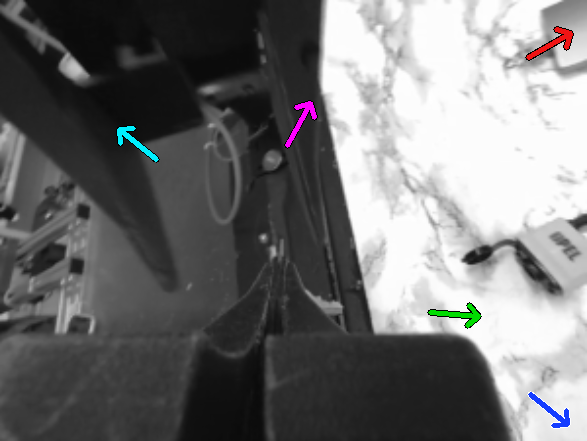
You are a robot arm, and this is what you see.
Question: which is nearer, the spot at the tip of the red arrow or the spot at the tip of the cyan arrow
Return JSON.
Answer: {"estimate": "spot at the tip of the cyan arrow"}

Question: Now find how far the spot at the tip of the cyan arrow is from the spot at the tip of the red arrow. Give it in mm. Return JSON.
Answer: {"estimate_mm": 354}

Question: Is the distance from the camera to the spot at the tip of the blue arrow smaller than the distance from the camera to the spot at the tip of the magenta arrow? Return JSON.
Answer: {"estimate": false}

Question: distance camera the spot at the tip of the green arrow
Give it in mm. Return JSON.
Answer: {"estimate_mm": 289}

